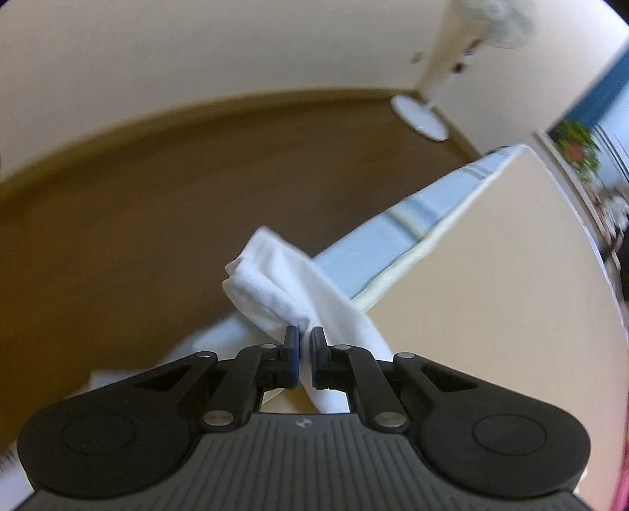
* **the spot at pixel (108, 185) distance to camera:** 69 cm
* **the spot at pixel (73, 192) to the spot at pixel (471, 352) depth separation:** 39 cm
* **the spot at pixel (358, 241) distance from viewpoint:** 27 cm
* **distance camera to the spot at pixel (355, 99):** 133 cm
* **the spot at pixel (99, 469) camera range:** 4 cm
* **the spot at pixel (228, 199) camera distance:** 80 cm
